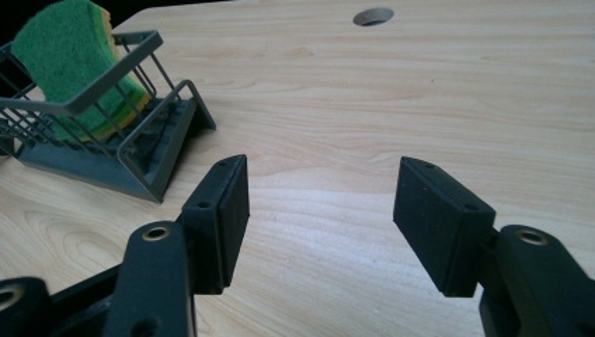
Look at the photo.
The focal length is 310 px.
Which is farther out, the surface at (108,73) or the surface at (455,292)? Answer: surface at (108,73)
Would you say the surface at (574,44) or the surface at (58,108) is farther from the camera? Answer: surface at (574,44)
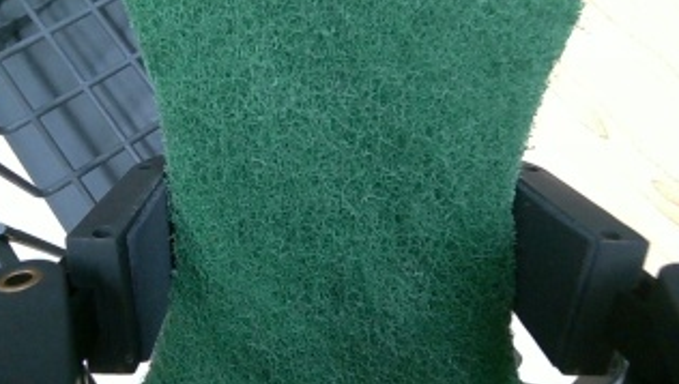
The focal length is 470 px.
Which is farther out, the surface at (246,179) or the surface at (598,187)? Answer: surface at (598,187)
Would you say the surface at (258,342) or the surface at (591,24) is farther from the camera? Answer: surface at (591,24)
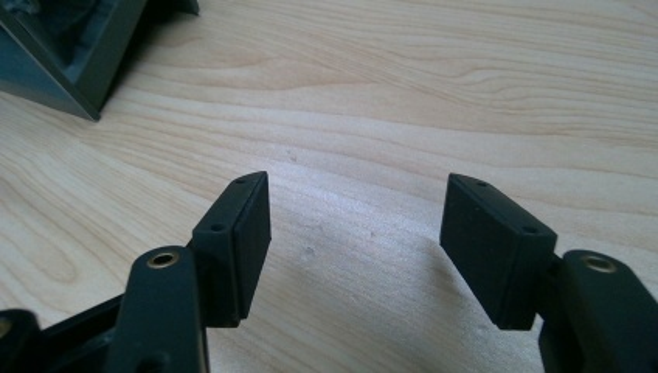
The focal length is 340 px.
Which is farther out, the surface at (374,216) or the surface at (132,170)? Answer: surface at (132,170)
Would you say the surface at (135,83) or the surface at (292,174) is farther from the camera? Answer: surface at (135,83)
